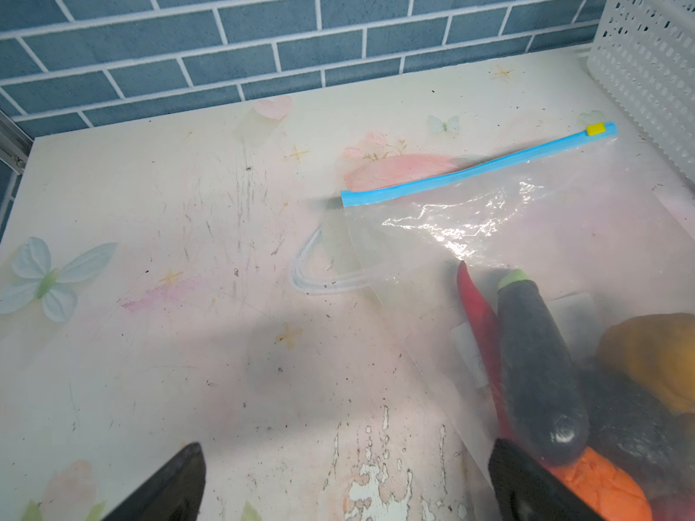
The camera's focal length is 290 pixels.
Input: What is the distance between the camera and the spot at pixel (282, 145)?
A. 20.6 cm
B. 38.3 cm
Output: B
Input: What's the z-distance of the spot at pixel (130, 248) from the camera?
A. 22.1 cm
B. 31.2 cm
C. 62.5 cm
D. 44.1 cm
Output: B
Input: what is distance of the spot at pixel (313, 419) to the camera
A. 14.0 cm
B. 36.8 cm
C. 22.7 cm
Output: C
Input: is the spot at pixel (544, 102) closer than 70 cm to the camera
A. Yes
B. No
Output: A
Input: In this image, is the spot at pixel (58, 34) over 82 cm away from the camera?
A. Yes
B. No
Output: B
